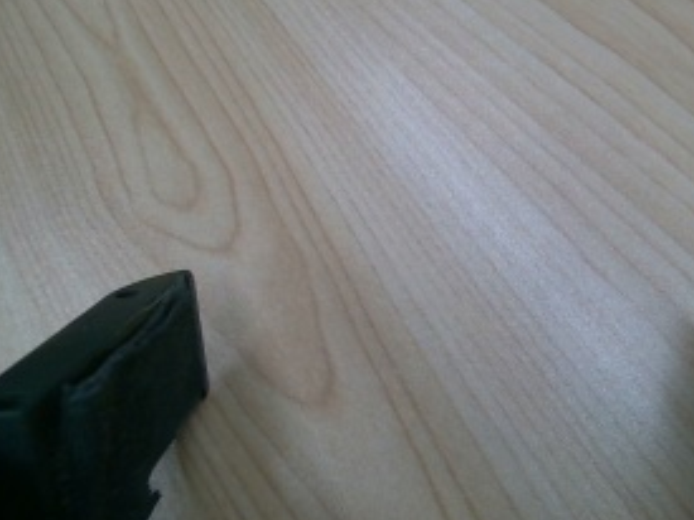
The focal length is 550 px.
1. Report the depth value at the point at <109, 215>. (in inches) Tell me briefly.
The camera is 4.6 in from the point at <109, 215>.
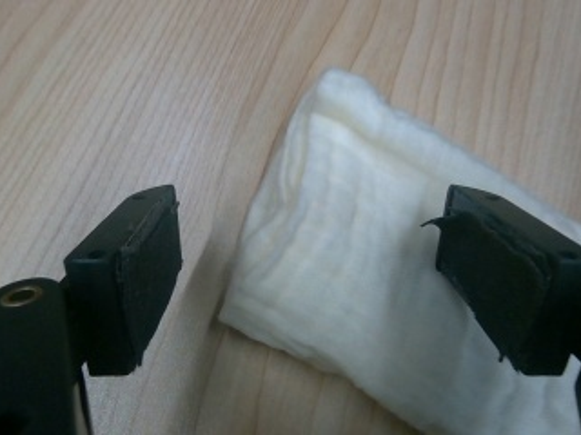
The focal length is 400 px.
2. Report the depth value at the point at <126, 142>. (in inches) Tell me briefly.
The camera is 4.9 in from the point at <126, 142>.
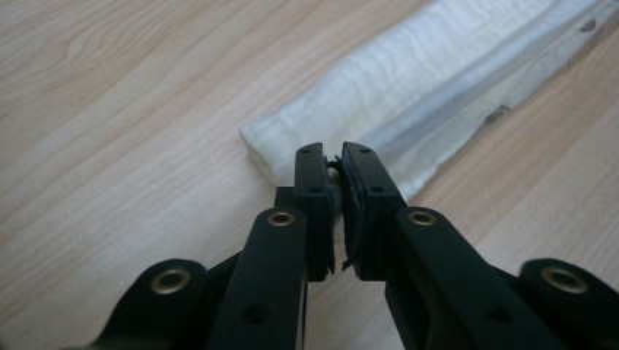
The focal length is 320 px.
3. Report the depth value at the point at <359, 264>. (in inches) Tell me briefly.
The camera is 3.3 in from the point at <359, 264>.
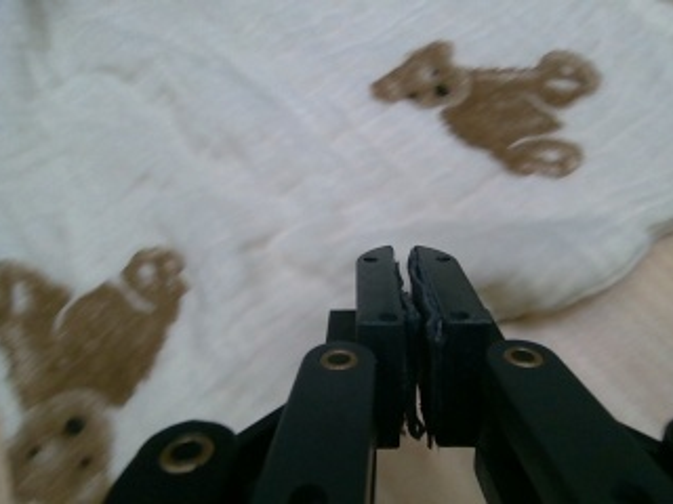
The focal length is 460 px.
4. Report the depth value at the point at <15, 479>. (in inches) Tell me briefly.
The camera is 4.9 in from the point at <15, 479>.
